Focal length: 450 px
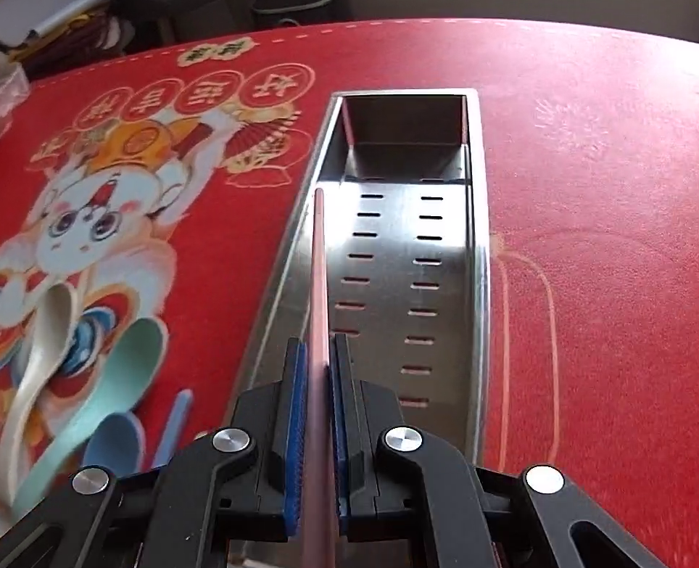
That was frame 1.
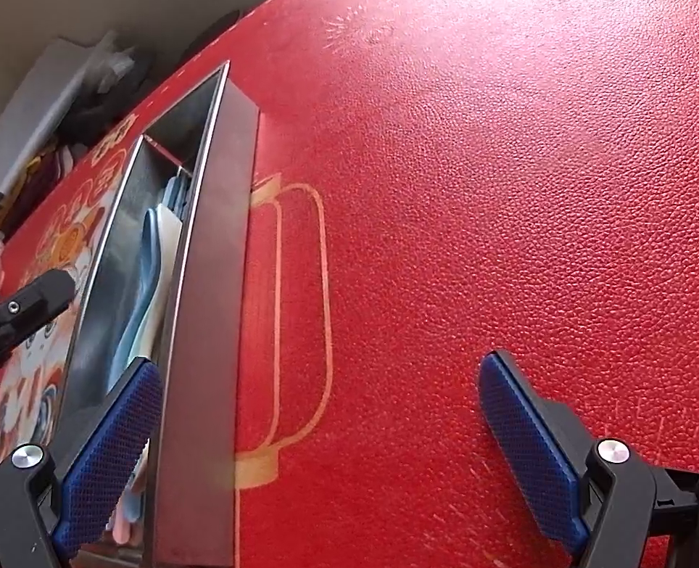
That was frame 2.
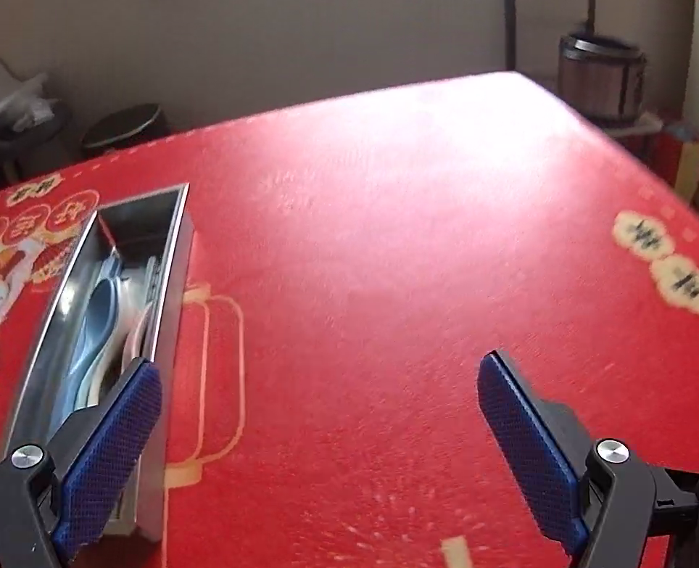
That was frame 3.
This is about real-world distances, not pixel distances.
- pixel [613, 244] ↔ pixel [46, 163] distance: 136cm
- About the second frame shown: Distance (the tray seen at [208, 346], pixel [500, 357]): 11cm
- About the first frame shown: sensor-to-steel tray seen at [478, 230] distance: 20cm
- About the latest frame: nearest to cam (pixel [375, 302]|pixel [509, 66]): pixel [375, 302]
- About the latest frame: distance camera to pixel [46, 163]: 106cm
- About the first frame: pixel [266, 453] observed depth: 8cm
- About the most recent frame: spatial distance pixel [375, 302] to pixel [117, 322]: 17cm
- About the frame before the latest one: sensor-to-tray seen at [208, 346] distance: 17cm
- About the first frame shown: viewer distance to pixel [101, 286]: 27cm
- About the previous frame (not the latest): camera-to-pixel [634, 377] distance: 10cm
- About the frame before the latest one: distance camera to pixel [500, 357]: 11cm
